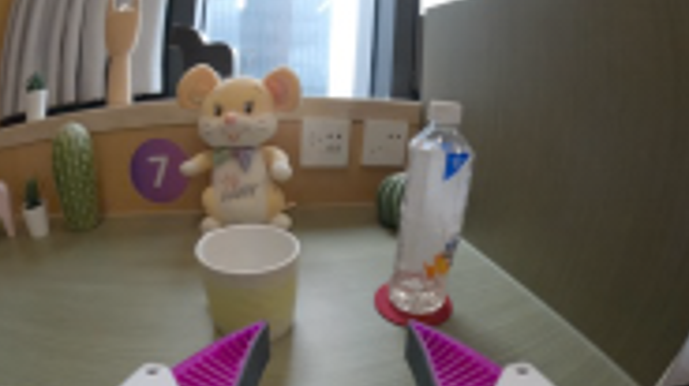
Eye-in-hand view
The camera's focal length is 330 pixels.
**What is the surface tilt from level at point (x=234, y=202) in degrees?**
74°

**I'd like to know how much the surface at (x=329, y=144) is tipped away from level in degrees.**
89°

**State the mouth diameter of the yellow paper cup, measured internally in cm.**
8.5 centimeters

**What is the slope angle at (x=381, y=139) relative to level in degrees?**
89°

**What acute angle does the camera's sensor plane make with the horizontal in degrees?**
72°

